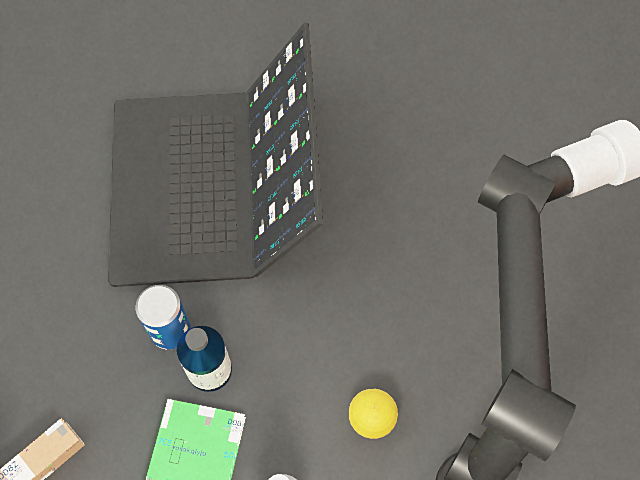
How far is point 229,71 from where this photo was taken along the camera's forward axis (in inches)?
63.52

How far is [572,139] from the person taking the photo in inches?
61.18

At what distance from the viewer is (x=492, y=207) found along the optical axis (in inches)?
46.25

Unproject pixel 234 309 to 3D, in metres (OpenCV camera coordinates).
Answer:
(-0.138, 0.113, 1.426)

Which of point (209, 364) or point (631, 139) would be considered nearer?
point (631, 139)

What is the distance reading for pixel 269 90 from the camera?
4.890ft

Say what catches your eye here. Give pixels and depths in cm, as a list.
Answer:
- laptop (216,178): 150.9 cm
- bottle (204,358): 125.5 cm

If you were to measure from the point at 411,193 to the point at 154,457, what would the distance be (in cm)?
60.5

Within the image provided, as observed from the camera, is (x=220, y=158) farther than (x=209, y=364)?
Yes

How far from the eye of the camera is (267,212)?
1424 mm

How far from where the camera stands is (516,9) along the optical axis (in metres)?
1.669

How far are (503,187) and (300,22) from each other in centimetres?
67.1

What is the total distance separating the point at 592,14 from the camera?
1.664 metres

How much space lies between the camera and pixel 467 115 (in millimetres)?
1574

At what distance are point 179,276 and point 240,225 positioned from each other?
13.3cm

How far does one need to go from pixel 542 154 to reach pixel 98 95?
0.799 m

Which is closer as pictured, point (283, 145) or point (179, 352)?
point (179, 352)

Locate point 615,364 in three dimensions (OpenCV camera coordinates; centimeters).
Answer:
(46.6, 19.6, 138.8)
